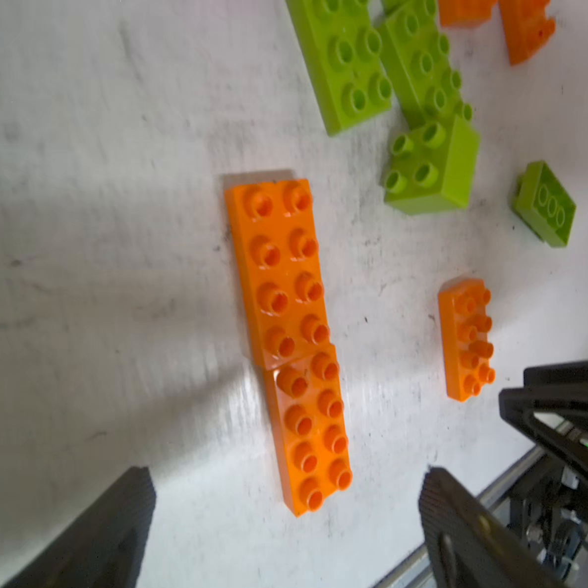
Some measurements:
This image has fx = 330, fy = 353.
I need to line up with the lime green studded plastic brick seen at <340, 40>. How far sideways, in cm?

right: 1.9 cm

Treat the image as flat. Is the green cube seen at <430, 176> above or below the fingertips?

above

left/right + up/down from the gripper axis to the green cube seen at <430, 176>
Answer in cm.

right: 5.7 cm; up: 6.8 cm

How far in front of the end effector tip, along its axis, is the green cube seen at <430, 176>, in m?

0.078 m

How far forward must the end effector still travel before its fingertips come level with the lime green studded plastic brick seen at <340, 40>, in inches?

3.3 in

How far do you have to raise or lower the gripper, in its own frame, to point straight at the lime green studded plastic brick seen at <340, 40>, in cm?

up: 11.1 cm

